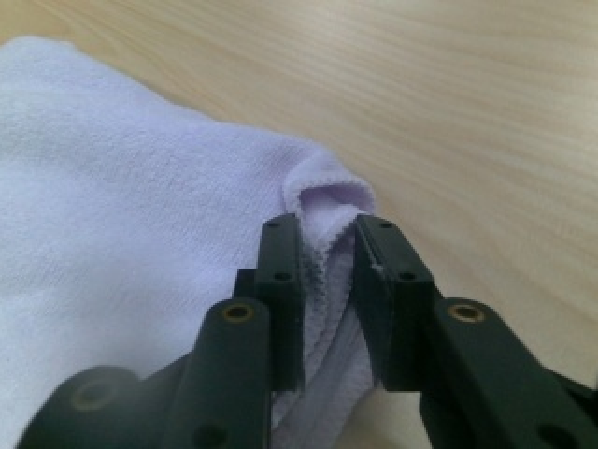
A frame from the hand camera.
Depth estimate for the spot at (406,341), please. Maybe 7.7 centimetres.
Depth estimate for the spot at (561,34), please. Maybe 18.3 centimetres.
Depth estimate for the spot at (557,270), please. Maybe 13.1 centimetres.
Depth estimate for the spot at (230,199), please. Maybe 13.6 centimetres.
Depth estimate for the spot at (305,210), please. Maybe 12.0 centimetres.
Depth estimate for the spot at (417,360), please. Maybe 7.7 centimetres.
